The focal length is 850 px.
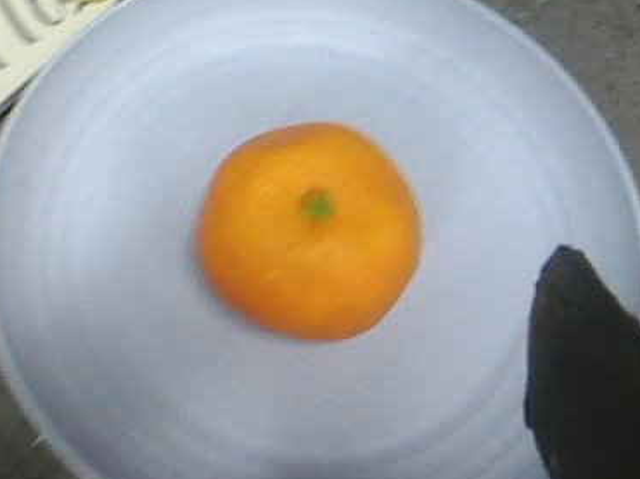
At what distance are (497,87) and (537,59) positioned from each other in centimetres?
1.8

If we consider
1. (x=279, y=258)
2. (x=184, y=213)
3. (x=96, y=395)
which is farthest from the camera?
(x=184, y=213)

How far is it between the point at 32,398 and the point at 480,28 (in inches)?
8.18

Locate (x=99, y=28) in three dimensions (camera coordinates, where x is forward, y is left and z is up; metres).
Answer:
(0.302, 0.081, 0.077)

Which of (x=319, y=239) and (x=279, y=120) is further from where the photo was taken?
(x=279, y=120)

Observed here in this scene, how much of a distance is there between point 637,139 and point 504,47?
6.6 centimetres

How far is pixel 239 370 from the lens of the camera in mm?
295

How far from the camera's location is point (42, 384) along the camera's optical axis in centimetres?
27.2

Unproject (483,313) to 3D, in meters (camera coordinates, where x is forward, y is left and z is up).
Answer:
(0.306, -0.057, -0.026)

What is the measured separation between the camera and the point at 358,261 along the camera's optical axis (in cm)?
25.3

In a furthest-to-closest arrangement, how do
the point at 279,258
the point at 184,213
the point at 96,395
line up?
the point at 184,213 > the point at 96,395 > the point at 279,258

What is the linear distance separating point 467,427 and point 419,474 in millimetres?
23

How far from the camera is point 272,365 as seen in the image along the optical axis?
0.973 feet

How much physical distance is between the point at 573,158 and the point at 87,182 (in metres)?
0.177

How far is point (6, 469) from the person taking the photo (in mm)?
279

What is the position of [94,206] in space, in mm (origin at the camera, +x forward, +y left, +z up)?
(303, 82, 12)

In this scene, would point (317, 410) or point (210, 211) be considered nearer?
point (210, 211)

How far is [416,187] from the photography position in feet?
1.058

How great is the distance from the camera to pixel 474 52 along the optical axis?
0.328 m

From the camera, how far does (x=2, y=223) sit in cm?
27.9

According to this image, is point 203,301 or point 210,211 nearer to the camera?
point 210,211

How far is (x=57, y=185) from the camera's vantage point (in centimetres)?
29.9

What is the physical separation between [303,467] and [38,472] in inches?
3.38
